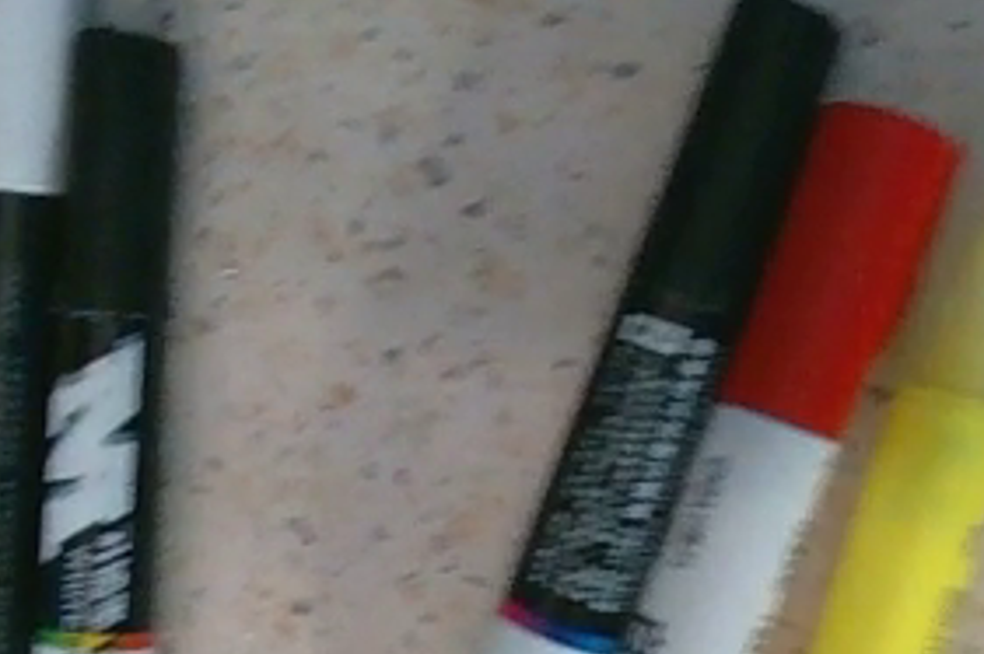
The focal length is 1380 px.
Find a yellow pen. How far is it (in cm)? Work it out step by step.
Position in the image: (943, 452)
Endpoints: (822, 616), (936, 652)
Size in pixels = sqrt((936 - 822)^2 + (652 - 616)^2) = 120 px
Physical size ≈ 1.3 cm
Depth = focal length * physical size / size in pixels = 1380 * 1.3 / 120 = 14.9 cm
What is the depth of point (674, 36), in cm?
17.7
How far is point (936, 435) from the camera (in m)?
0.159
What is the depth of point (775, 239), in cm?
16.3
